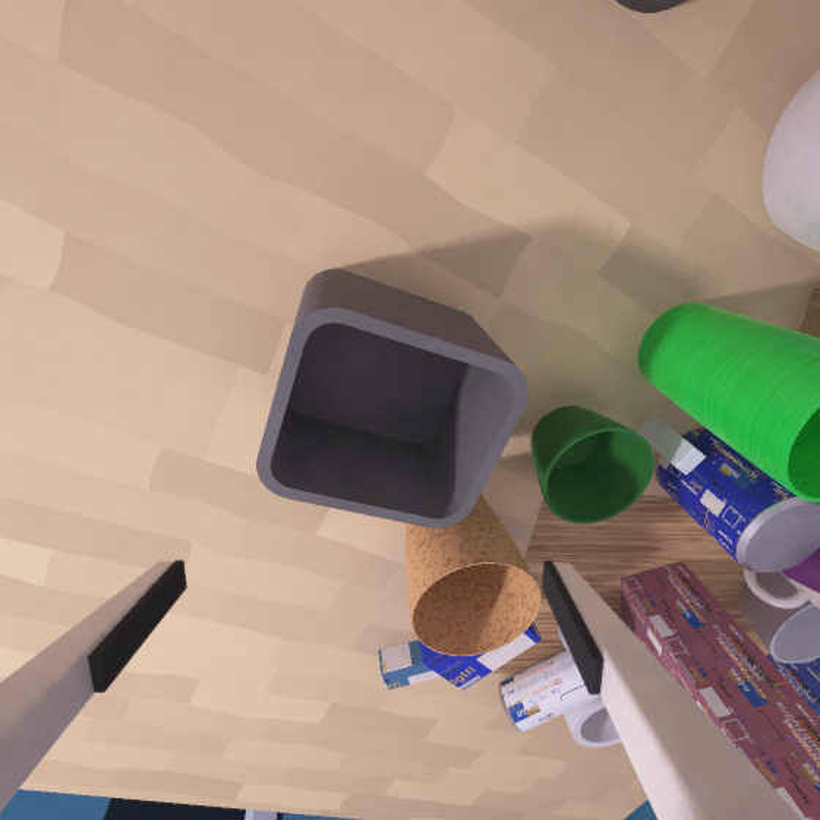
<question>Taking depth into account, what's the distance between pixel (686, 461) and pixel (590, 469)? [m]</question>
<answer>0.073 meters</answer>
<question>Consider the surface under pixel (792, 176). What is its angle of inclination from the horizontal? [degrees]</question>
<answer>81°</answer>
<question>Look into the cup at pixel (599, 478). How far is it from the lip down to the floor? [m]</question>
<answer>0.057 meters</answer>
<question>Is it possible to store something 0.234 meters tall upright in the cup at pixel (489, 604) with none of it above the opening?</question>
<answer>Nope</answer>
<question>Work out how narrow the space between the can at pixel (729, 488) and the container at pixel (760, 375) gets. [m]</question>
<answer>0.043 meters</answer>
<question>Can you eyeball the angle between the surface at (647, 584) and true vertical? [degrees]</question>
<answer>0°</answer>
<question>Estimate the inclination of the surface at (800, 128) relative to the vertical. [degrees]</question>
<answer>11°</answer>
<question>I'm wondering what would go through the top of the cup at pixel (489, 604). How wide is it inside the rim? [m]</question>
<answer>0.086 meters</answer>
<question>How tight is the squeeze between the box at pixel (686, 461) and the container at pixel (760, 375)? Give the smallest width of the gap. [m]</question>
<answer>0.023 meters</answer>
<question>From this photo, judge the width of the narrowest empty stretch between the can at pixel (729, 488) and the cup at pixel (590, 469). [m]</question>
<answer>0.055 meters</answer>
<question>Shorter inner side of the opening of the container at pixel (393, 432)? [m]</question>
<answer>0.105 meters</answer>
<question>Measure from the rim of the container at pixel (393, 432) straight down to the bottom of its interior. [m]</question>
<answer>0.095 meters</answer>
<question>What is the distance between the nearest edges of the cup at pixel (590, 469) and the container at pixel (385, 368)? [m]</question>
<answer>0.064 meters</answer>
